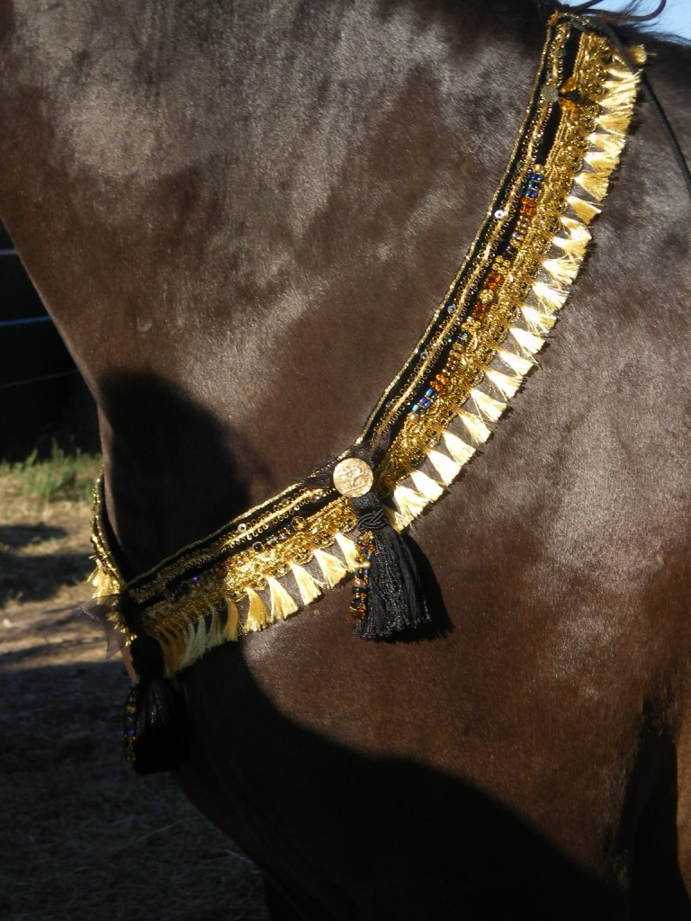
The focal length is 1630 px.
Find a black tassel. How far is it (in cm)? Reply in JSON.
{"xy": [384, 576], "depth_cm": 133.2}
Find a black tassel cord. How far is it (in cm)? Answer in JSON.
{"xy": [154, 713], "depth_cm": 145.9}
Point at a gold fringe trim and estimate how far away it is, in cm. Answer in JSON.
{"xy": [440, 439], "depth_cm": 135.6}
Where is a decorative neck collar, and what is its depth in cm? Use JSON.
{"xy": [419, 391], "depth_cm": 135.8}
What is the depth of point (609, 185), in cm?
136.4
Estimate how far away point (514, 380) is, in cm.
134.4
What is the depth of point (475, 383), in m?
1.357
